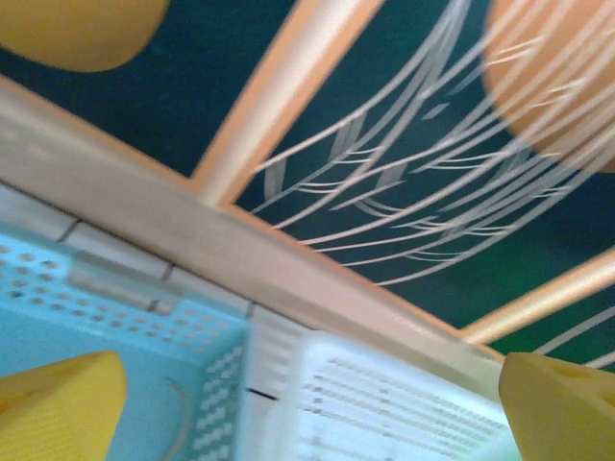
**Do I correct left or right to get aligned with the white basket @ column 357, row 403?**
right

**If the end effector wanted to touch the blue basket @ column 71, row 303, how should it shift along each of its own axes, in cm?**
18.2 to the left; 10.4 down; 16.5 forward

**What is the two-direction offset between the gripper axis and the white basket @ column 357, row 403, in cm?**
5.1 to the right; 25.7 down

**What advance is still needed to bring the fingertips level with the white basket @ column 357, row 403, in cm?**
20.1

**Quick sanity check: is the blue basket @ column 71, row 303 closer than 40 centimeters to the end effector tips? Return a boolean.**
True

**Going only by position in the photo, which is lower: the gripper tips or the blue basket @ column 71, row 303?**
The gripper tips

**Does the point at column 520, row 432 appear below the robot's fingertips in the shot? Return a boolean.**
True

